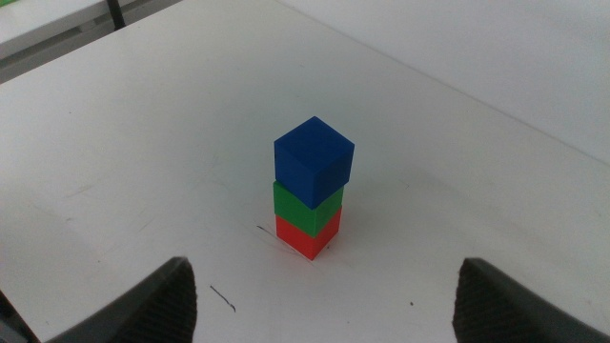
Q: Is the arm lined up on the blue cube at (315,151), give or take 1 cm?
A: no
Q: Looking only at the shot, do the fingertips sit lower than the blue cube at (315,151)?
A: Yes.
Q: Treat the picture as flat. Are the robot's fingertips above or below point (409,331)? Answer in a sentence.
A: In the picture, the robot's fingertips are above point (409,331).
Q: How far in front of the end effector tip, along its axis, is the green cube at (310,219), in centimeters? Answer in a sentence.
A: In the pointing direction, the distance still to close between the jaws and the green cube at (310,219) is 25.5 cm.
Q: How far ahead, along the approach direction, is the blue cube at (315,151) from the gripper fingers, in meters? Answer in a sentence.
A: Counting only the direction the gripper points, the blue cube at (315,151) is ahead of the jaw tips by 0.232 m.
